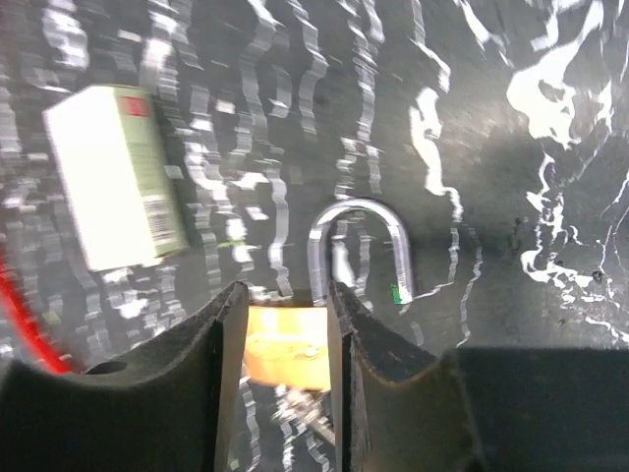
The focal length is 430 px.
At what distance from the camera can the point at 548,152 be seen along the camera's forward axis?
19.8cm

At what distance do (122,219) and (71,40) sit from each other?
0.490ft

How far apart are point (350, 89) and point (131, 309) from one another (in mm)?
235

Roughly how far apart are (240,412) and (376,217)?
0.175 metres

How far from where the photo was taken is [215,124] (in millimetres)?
269

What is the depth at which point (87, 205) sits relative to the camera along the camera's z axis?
281 mm

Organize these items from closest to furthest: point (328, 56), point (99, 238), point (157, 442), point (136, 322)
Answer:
point (157, 442) → point (328, 56) → point (99, 238) → point (136, 322)

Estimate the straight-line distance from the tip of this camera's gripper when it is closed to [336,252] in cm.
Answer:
10.4

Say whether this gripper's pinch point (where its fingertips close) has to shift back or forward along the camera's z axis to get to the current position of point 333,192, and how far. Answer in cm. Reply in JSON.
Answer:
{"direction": "forward", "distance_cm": 9.6}

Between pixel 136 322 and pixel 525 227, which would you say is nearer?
pixel 525 227

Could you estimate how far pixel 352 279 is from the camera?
24.9cm

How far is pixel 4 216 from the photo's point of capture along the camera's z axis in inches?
14.93

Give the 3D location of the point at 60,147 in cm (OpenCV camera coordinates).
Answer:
(-17.1, -5.9, 28.3)

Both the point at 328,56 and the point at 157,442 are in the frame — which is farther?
the point at 328,56

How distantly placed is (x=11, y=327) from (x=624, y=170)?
1.632 ft

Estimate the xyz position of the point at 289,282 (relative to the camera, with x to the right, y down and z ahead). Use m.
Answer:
(-0.016, 0.029, 0.267)

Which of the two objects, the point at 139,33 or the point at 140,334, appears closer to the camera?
the point at 139,33

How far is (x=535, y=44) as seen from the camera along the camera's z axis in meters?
0.193

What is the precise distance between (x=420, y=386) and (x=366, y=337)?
49 millimetres

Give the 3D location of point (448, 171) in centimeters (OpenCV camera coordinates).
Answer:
(6.8, -3.3, 21.7)

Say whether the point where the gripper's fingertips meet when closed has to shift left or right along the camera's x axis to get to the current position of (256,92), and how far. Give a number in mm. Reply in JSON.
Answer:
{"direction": "left", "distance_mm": 25}

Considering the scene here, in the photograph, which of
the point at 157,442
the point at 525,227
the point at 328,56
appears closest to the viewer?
the point at 157,442

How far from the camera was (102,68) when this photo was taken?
11.83 inches

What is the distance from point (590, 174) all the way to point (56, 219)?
0.374m

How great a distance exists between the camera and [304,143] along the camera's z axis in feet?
0.810

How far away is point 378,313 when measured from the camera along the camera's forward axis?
24.6 cm

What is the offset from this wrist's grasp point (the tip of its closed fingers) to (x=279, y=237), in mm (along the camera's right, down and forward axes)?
(-11, -18, 115)
